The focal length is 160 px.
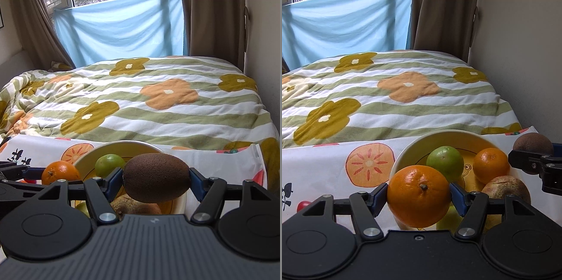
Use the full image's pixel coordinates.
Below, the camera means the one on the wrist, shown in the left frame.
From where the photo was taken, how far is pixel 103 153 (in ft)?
0.95

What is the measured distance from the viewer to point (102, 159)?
0.808ft

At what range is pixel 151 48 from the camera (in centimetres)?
132.0

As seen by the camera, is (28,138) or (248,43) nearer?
(28,138)

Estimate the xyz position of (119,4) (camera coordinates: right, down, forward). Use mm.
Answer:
(-217, -1197, 1046)

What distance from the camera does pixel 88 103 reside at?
2.779 feet

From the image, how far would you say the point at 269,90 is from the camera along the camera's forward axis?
70.0 centimetres

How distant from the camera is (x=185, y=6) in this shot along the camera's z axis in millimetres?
900

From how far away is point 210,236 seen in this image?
4.5cm

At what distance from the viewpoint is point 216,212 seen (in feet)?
0.19

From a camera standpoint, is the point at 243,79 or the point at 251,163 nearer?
the point at 251,163

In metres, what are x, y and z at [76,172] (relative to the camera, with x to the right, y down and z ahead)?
(-0.087, 0.044, 0.204)

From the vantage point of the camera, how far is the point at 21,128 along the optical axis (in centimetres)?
83.0

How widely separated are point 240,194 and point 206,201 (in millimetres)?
29

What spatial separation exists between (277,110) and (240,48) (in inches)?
24.53

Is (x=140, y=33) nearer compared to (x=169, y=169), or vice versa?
(x=169, y=169)

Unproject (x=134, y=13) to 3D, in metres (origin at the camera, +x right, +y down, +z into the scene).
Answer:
(-0.076, -1.114, 1.096)

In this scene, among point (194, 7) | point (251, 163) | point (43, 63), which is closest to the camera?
point (251, 163)

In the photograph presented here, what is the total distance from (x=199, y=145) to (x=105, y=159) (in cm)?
36.9

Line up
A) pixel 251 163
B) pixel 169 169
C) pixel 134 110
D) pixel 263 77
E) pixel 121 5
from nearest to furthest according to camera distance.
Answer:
pixel 169 169 < pixel 251 163 < pixel 134 110 < pixel 263 77 < pixel 121 5

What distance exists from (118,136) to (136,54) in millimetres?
1120

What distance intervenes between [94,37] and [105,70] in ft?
1.81

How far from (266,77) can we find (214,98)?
48.4 centimetres
